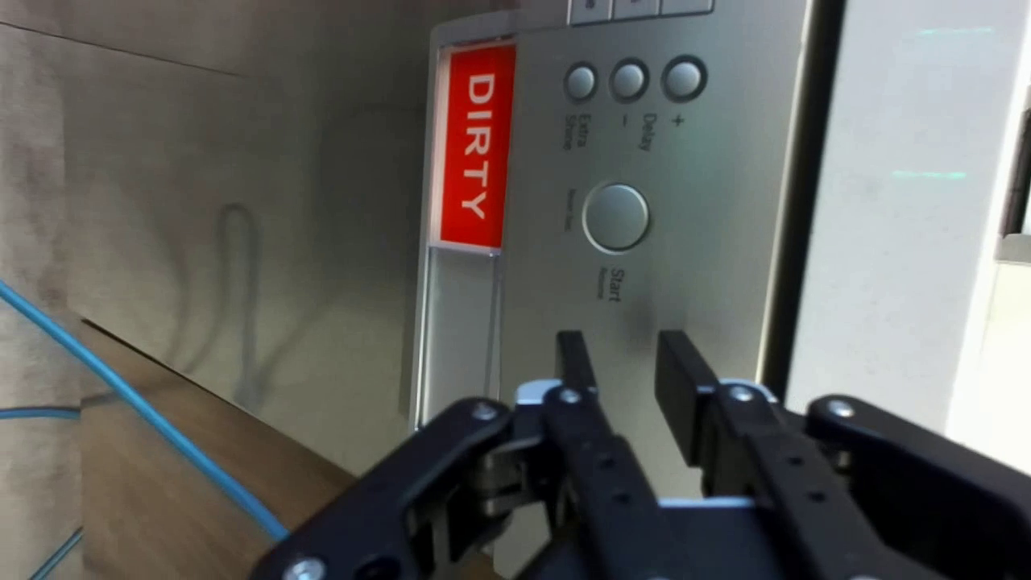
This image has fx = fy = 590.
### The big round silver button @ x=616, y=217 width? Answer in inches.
The span of the big round silver button @ x=616, y=217 from edge to edge is 0.9 in.

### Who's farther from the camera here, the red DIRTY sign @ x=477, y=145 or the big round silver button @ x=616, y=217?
Between the red DIRTY sign @ x=477, y=145 and the big round silver button @ x=616, y=217, the more distant from the lens is the red DIRTY sign.

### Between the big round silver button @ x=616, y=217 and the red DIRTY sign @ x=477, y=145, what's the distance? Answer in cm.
A string stretched from the big round silver button @ x=616, y=217 to the red DIRTY sign @ x=477, y=145 would measure 7.1 cm.

